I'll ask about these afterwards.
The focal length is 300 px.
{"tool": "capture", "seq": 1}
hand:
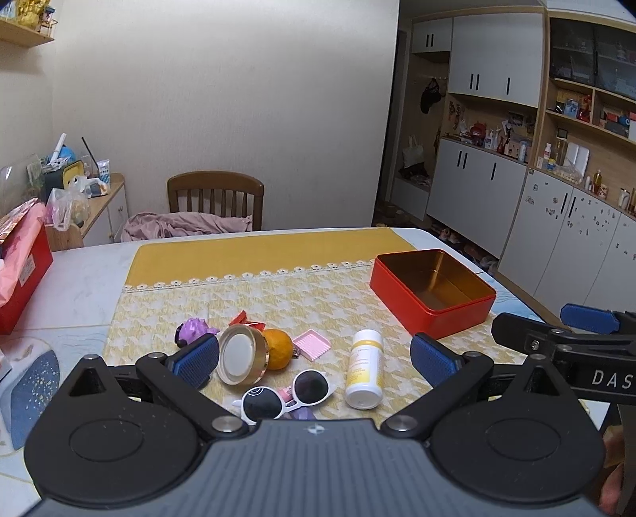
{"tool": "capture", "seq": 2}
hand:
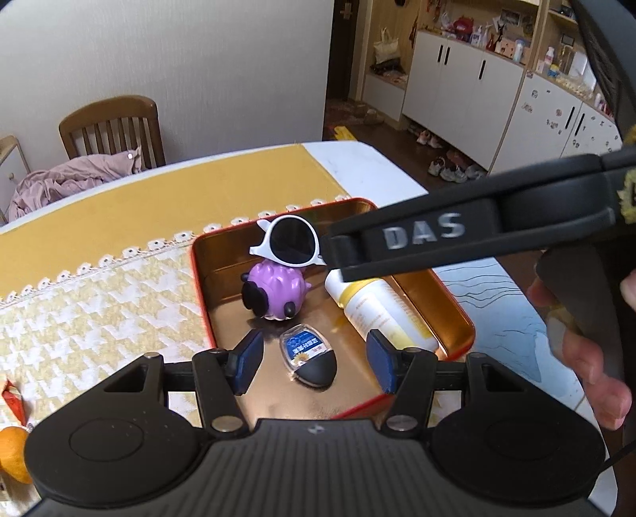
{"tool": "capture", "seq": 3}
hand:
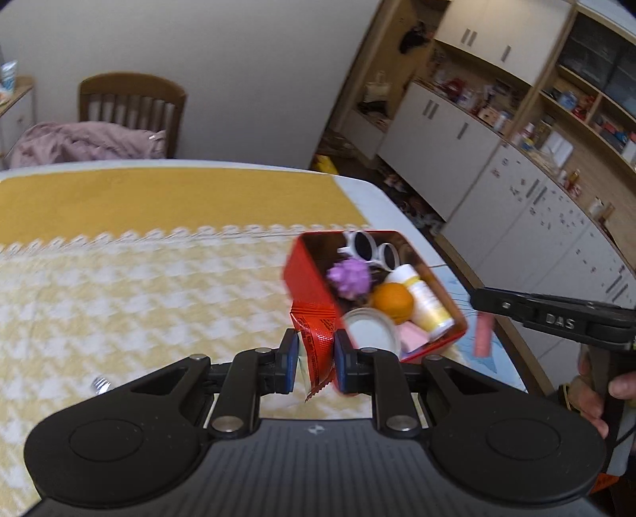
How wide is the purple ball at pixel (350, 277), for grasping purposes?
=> 4.9 cm
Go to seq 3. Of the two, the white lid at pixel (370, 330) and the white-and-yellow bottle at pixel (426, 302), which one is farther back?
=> the white-and-yellow bottle
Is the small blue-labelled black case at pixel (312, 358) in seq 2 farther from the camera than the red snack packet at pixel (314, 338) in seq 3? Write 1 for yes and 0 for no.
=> 1
